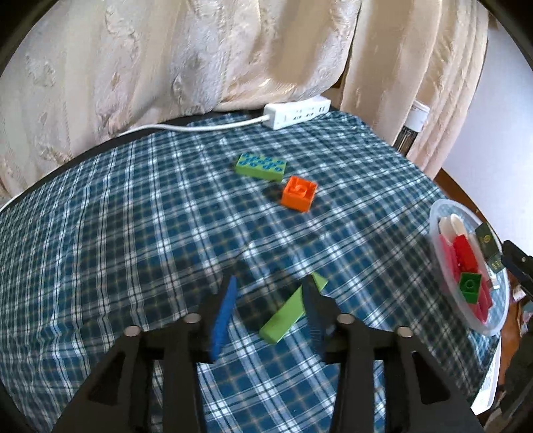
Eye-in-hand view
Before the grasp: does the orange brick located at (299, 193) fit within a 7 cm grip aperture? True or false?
True
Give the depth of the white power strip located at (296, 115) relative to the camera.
35.7 cm
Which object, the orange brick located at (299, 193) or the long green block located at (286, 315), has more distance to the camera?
The orange brick
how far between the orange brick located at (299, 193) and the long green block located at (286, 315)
12.9 cm
